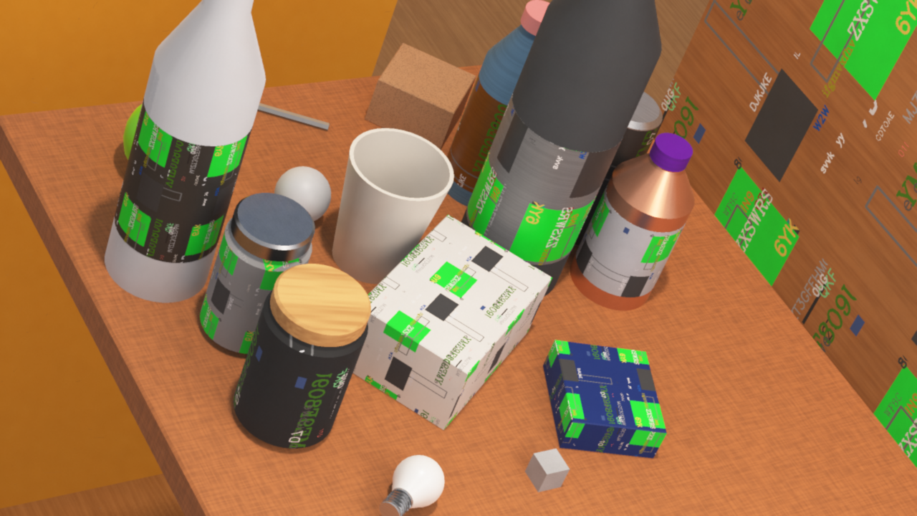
Q: Based on this photo, what's the distance between the spot at (x=136, y=246) and the box at pixel (x=603, y=399)?
A: The distance is about 35 centimeters.
Q: Based on this photo, what's the distance between the spot at (x=466, y=82) and the bottle at pixel (x=635, y=226)?
A: The distance is about 23 centimeters.
Q: Based on this photo, what's the distance between the spot at (x=400, y=266) and the spot at (x=835, y=278)?
A: The distance is about 51 centimeters.
Q: Based on this photo, what's the distance between the spot at (x=450, y=362) and the spot at (x=716, y=121)?
A: The distance is about 60 centimeters.
Q: Please verify whether the lens is less than 60 centimeters from the spot at (x=400, y=266). Yes or no?
A: no
